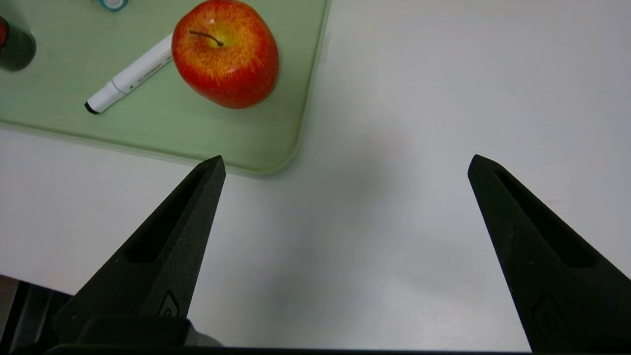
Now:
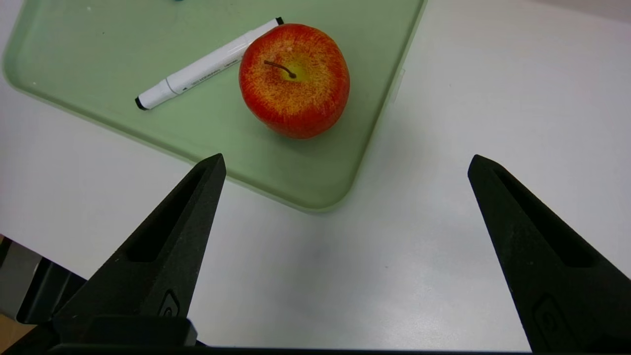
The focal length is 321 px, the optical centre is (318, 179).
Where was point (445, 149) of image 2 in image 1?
[376, 96]
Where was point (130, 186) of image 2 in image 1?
[90, 187]
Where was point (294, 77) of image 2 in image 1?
[221, 45]
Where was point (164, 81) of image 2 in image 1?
[110, 82]
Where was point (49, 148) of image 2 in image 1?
[5, 167]
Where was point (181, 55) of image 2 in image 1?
[125, 58]
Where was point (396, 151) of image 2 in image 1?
[333, 106]
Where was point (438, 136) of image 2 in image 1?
[368, 86]
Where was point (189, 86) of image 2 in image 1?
[135, 83]
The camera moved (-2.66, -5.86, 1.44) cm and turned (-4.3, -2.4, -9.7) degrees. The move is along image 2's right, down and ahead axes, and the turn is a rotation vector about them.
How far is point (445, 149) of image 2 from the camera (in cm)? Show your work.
Match in image 1: (376, 96)
Lens distortion: small
Corrected for the turn = (376, 96) rotated by (4.3, 2.4, 9.7) degrees = (407, 82)
Shift in y = 82 − 149 = -67 px
Pixels from centre = 82 − 179 = -97 px
Depth = (focal length × move down − pixels from centre × move ahead) ÷ shift = (321 × (-5.86) − (-97) × 1.44) ÷ (-67) = (-1881.06 − (-139.68)) ÷ (-67) = -1741.38 ÷ (-67) = 26.0 cm
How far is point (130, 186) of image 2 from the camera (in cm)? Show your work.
Match in image 1: (90, 187)
Lens distortion: small
Corrected for the turn = (90, 187) rotated by (4.3, 2.4, 9.7) degrees = (112, 127)
Shift in y = 127 − 186 = -59 px
Pixels from centre = 127 − 179 = -52 px
Depth = (focal length × move down − pixels from centre × move ahead) ÷ shift = (321 × (-5.86) − (-52) × 1.44) ÷ (-59) = (-1881.06 − (-74.88)) ÷ (-59) = -1806.18 ÷ (-59) = 30.6 cm
